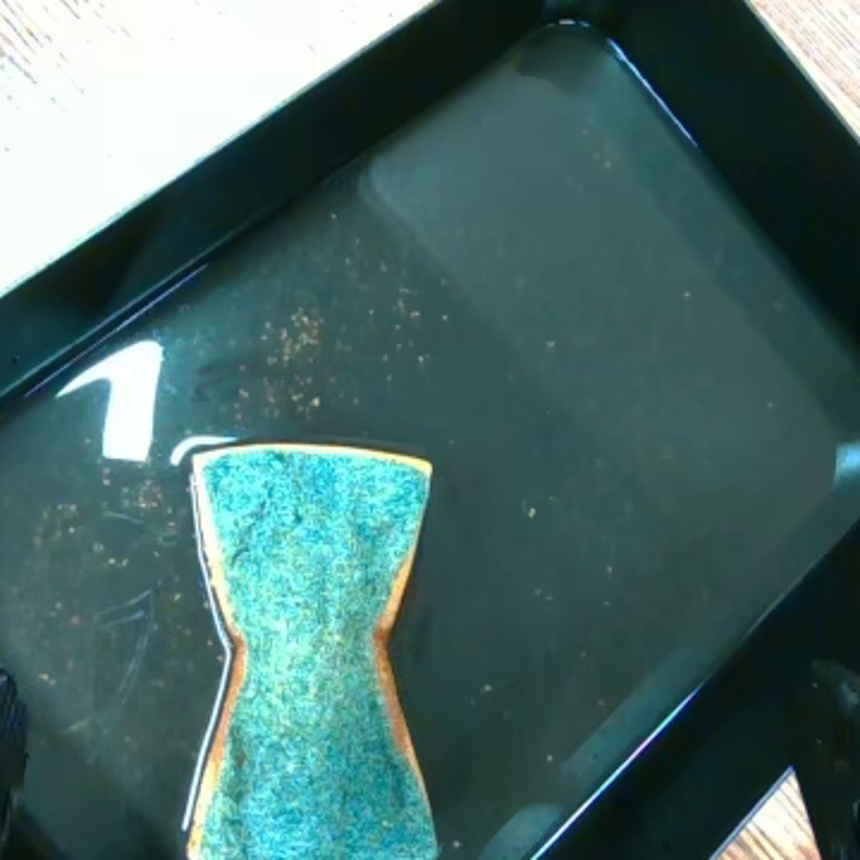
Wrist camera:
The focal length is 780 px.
[INFO] approach-axis distance from fingertips to the blue-green sponge at x=311, y=634: 5.3 centimetres
[INFO] the blue-green sponge at x=311, y=634 lateral offset from the gripper axis: Left by 1.9 centimetres
